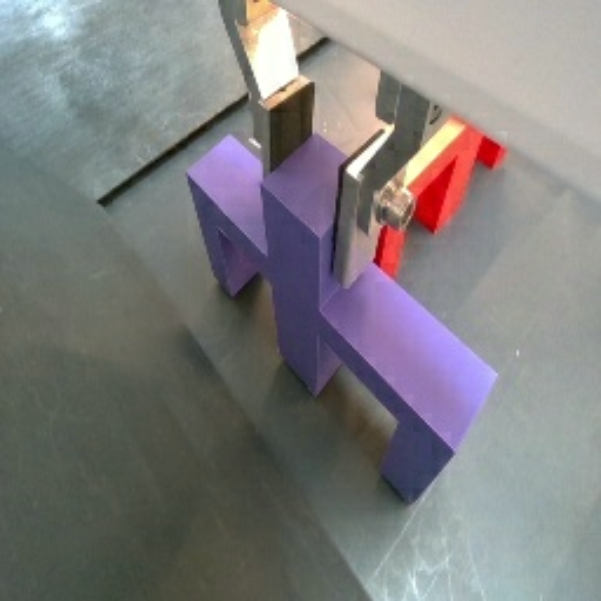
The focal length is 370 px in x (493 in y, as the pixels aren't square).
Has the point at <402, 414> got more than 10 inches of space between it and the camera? Nope
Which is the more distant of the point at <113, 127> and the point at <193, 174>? point at <113, 127>
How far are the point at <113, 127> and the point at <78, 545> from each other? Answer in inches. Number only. 9
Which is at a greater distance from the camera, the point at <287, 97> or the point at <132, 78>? point at <132, 78>
